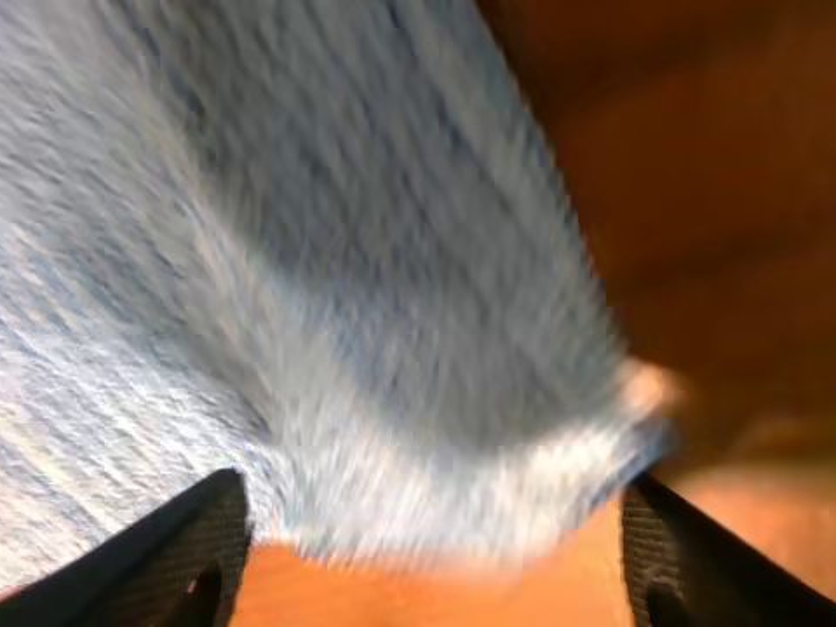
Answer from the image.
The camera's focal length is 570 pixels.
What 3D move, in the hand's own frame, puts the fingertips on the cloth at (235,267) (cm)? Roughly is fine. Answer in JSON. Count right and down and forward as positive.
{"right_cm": -3, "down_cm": -4, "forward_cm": 1}
